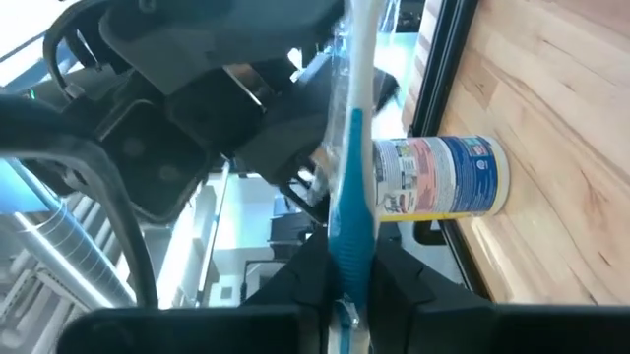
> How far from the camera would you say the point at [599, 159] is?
The point at [599, 159] sits about 258 mm away.
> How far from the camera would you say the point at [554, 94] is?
The point at [554, 94] sits about 301 mm away.
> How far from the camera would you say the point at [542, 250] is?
The point at [542, 250] sits about 325 mm away.
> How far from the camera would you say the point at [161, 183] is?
The point at [161, 183] sits about 142 mm away.
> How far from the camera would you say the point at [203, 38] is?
The point at [203, 38] sits about 98 mm away.
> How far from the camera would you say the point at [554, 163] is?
The point at [554, 163] sits about 304 mm away.
